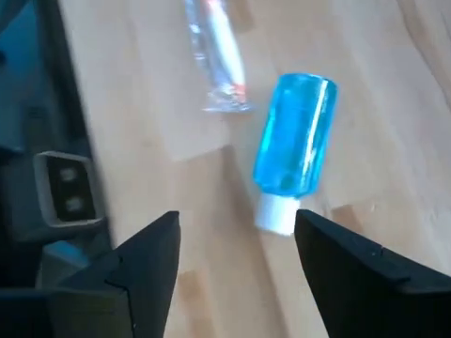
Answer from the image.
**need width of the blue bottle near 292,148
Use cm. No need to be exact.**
Just about 4 cm.

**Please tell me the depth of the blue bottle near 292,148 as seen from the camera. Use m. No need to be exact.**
About 0.17 m from the camera.

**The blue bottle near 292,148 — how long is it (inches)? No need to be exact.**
Roughly 4 in at its longest.

